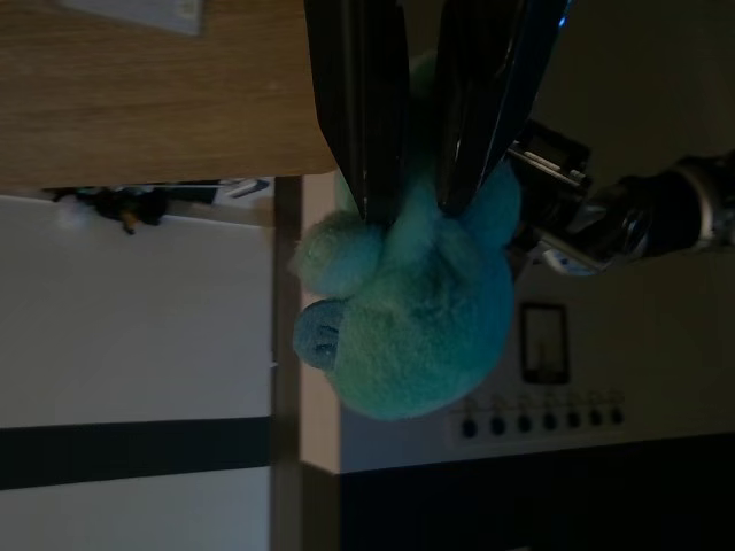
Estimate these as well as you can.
Depth to the spot at (472, 175), please. Say it as you would aloud.

Eight centimetres.

Depth to the spot at (540, 153), please. Say it as you would aloud.

Twenty centimetres.

Depth to the spot at (504, 428), please. Say it as you would aloud.

Fifty-three centimetres.

Depth to the spot at (722, 196), please. Say it as you would aloud.

Thirty-two centimetres.

Depth to the spot at (503, 428), please. Say it as you would aloud.

Fifty-three centimetres.

Depth to the spot at (351, 180), please. Say it as you would aloud.

Eight centimetres.

Does the gap between the lens and the spot at (564, 378) exceed 40 centimetres? True or false?

True.

